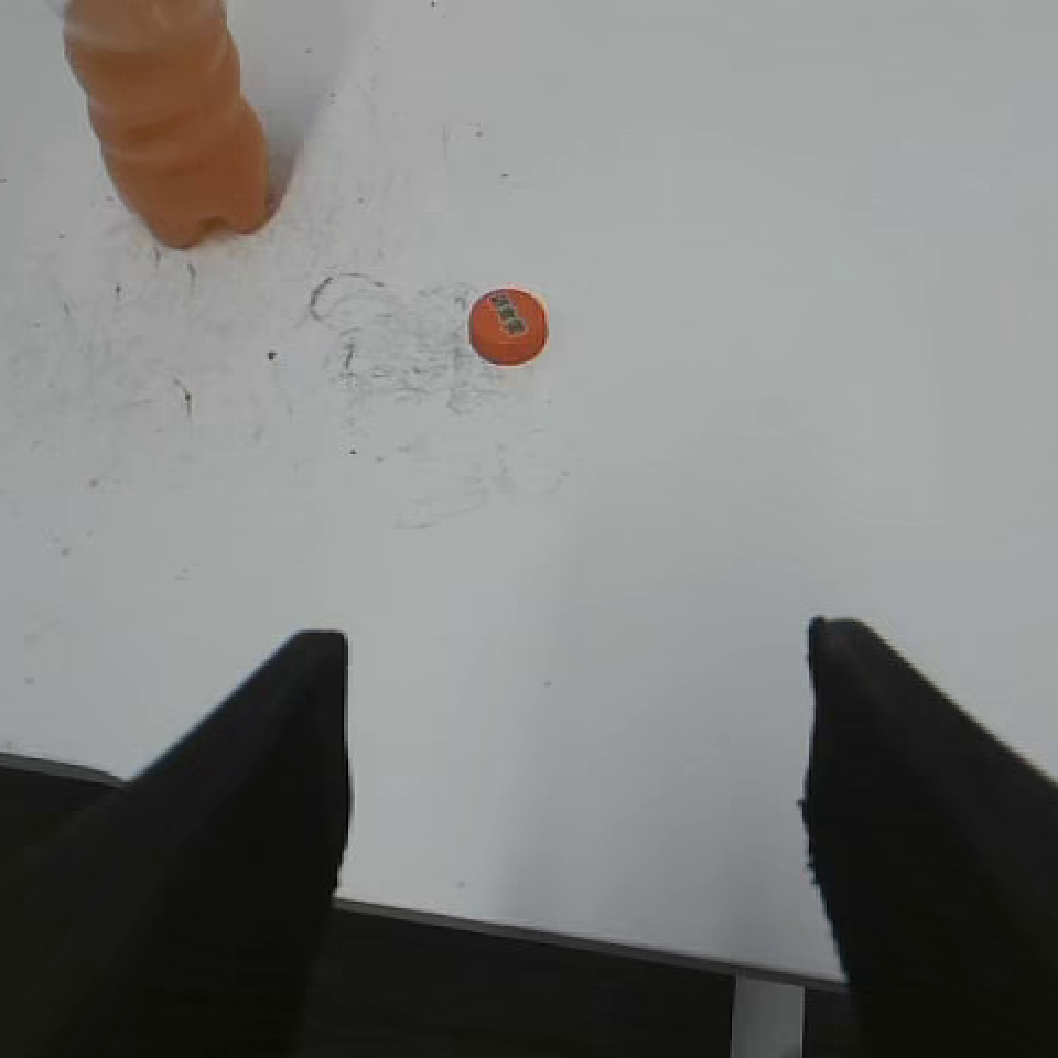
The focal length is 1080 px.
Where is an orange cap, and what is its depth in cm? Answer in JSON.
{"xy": [508, 318], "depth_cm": 40.4}
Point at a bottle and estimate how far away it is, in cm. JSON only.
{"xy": [155, 65], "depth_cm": 35.4}
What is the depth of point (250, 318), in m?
0.41
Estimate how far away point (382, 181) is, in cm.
45.8
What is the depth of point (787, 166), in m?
0.47
